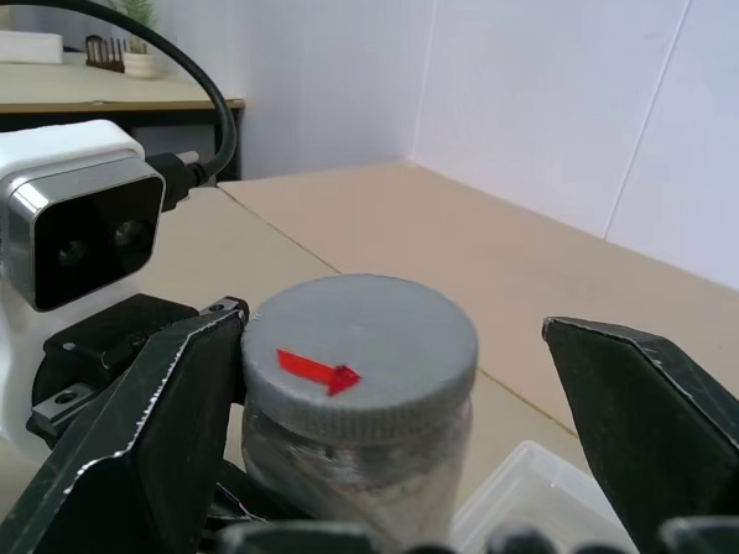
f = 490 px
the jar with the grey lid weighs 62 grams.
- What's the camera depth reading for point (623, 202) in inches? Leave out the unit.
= 28
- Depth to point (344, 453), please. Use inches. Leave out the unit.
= 3
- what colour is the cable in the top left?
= the cable is black.
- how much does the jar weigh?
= the jar weighs 62 grams.
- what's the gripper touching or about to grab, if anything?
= a jar with a grey lid
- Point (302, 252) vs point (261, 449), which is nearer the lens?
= point (261, 449)
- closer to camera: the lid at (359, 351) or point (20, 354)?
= lid at (359, 351)
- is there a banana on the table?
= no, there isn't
